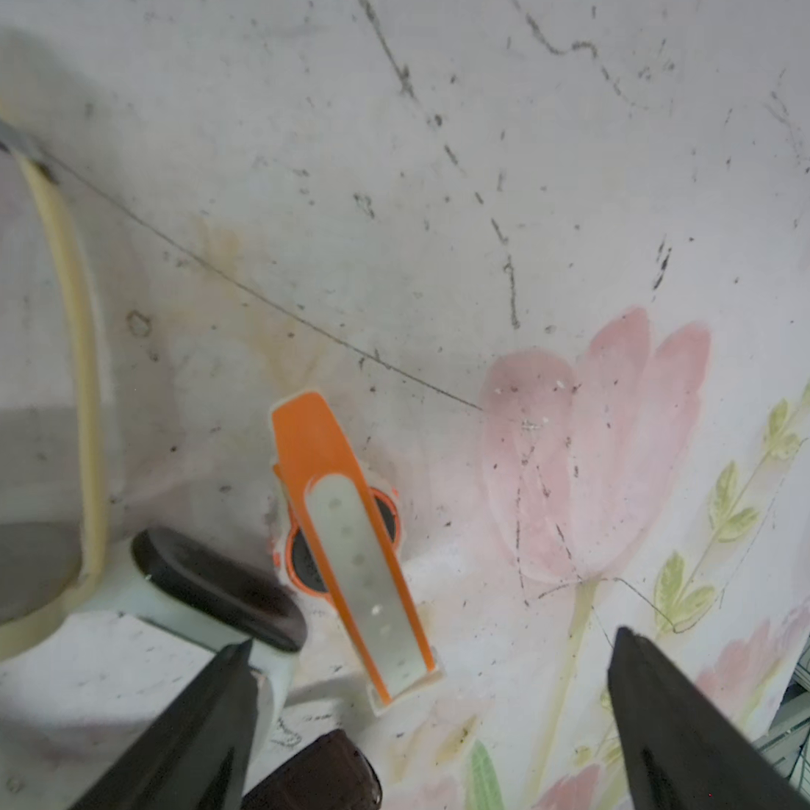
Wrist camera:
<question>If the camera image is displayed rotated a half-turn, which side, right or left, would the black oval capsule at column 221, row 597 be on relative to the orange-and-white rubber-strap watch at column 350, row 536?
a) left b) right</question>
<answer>b</answer>
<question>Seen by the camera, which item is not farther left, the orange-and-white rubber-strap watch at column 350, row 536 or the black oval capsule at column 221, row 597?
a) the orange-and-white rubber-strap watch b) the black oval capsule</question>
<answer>a</answer>
